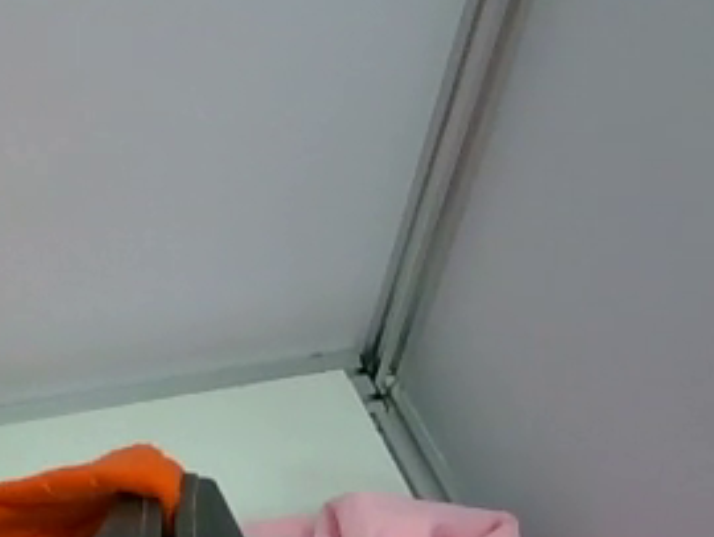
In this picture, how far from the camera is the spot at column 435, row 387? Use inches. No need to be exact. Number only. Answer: 33
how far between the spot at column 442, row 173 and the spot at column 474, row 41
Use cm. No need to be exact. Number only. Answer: 10
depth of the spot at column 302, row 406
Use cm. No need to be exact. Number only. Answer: 82
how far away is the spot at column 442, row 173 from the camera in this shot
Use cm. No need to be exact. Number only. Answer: 78
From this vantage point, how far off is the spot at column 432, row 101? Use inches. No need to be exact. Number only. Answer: 30
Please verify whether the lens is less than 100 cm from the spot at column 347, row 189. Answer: yes
